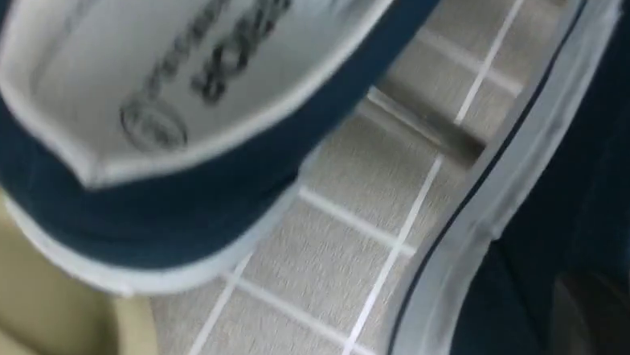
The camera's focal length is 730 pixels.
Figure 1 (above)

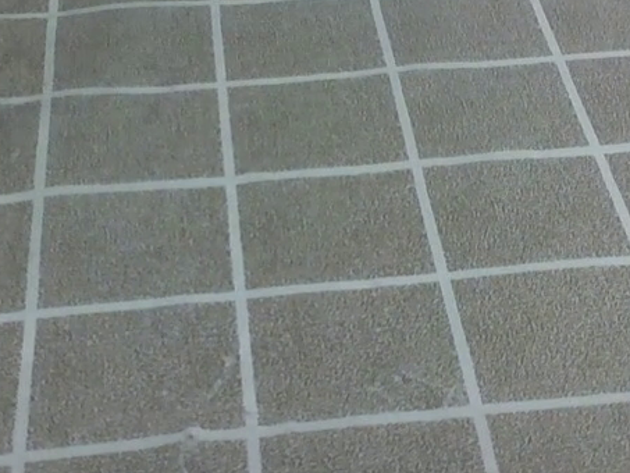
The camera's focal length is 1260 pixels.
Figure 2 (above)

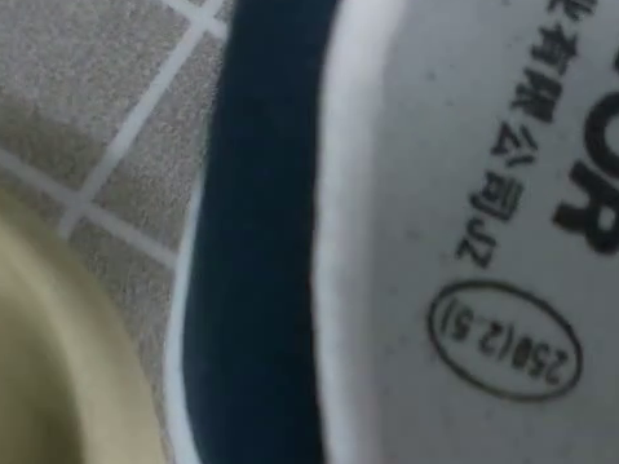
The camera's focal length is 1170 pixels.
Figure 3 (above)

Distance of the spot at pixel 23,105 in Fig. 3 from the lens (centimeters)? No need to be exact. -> 22 centimeters
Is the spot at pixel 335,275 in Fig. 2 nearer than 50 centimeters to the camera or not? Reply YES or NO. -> YES
